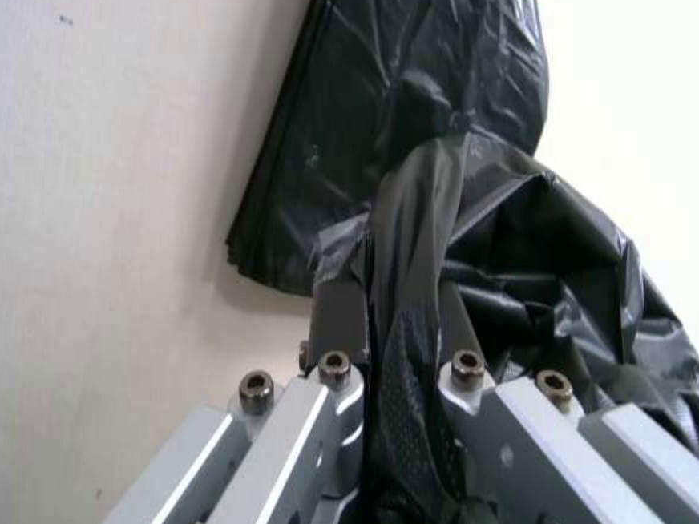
the point at (x=276, y=184) observed depth: 13.2 inches
camera-to-point at (x=163, y=386) distance: 15.1 inches
the point at (x=477, y=174) distance from lens: 6.2 inches
